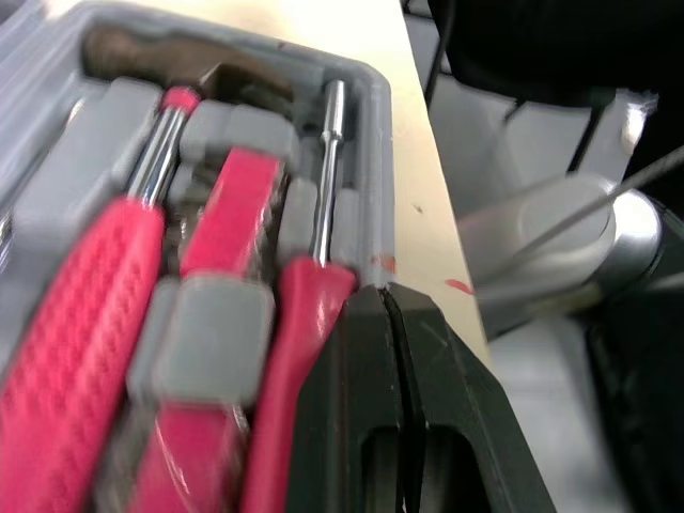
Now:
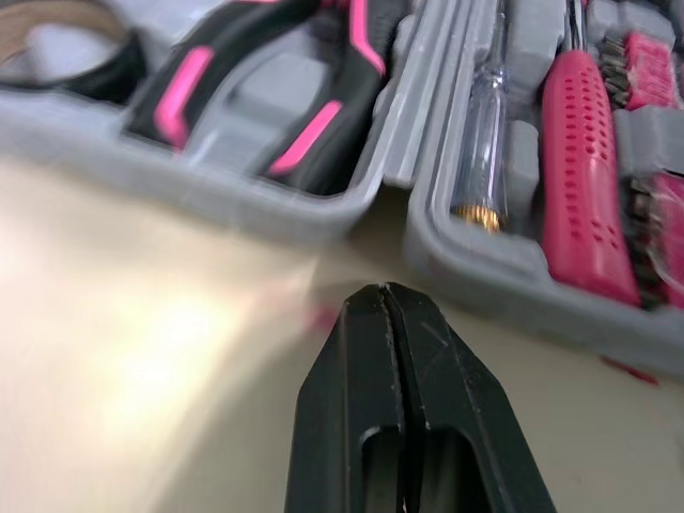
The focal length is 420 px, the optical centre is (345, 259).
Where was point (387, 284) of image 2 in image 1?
on the gripper
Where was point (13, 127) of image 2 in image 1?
out of view
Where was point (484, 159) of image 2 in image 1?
out of view
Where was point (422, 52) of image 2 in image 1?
out of view
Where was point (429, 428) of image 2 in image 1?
on the gripper
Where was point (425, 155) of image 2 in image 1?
out of view
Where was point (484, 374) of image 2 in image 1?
on the gripper
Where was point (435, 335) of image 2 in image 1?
on the gripper
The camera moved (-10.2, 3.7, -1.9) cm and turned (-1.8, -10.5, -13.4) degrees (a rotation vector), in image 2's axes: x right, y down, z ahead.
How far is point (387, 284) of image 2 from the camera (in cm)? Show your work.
In image 1: it moves with the camera, so can't triangulate
Depth by eye ≈ 8.8 cm
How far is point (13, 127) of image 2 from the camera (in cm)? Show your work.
In image 1: out of view, so can't triangulate
Depth by eye ≈ 9.1 cm
